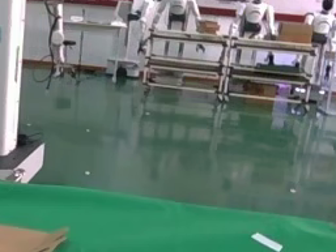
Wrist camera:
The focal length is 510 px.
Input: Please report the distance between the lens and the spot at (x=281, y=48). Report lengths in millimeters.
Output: 6015 millimeters
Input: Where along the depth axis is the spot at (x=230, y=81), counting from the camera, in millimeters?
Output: 6244 millimeters
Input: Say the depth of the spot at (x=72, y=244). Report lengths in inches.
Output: 24 inches
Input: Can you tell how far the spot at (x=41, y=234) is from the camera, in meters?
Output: 0.61 meters
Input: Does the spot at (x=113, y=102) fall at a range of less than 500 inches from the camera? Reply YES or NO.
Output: YES
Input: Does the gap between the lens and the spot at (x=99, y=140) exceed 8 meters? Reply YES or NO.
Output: NO
